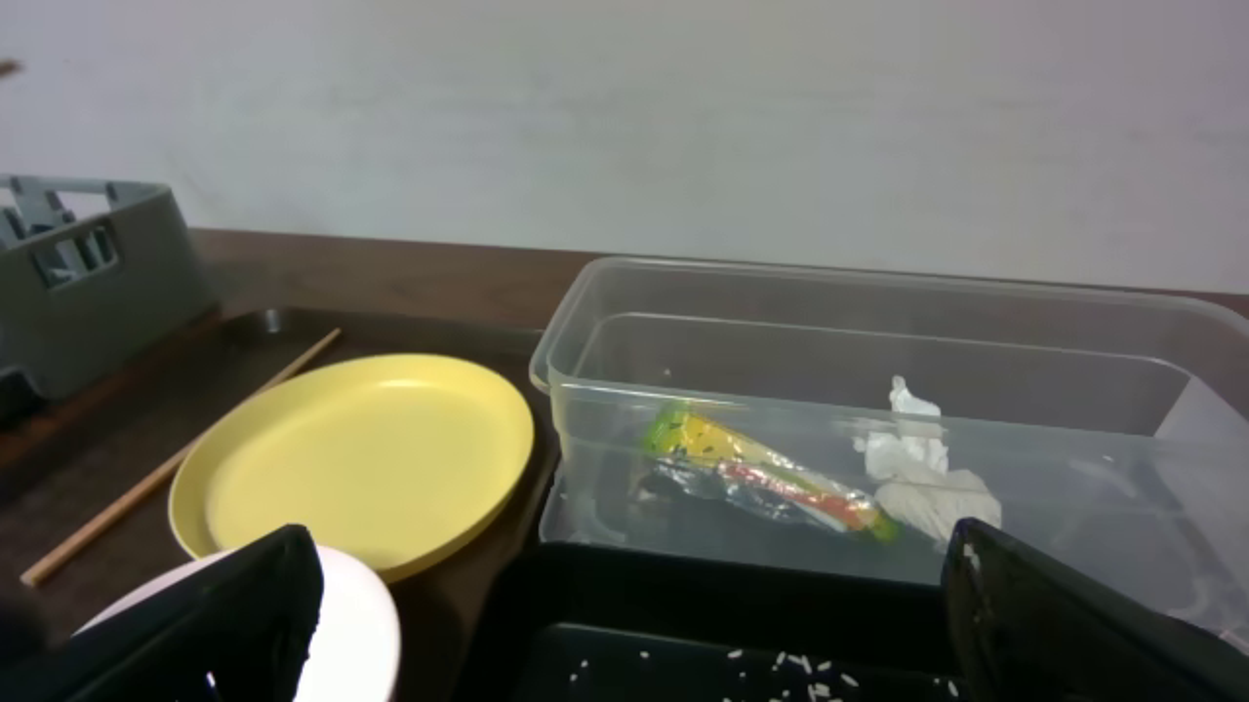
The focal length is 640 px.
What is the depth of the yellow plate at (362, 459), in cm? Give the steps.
Real size ≈ 18.3 cm
Edge pixels: (195, 442), (519, 480)
Apparent size = √((519 − 195)² + (480 − 442)²) = 326 px
Distance = focal length × real size ÷ apparent size = 640 × 18.3 ÷ 326 = 35.9 cm
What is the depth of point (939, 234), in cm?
55.8
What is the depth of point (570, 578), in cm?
26.0
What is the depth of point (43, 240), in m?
0.409
